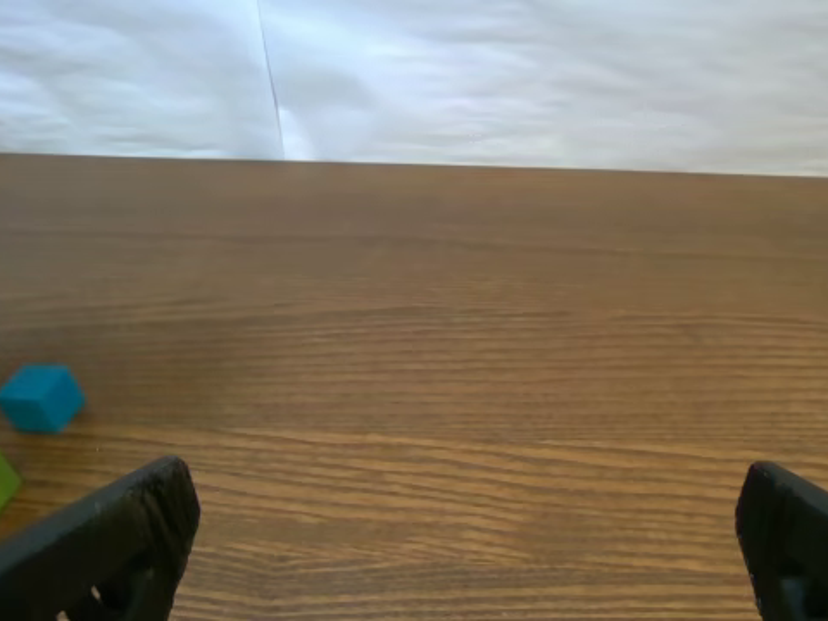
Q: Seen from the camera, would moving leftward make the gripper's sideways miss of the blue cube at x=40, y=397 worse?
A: no
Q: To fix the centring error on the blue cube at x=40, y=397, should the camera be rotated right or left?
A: left
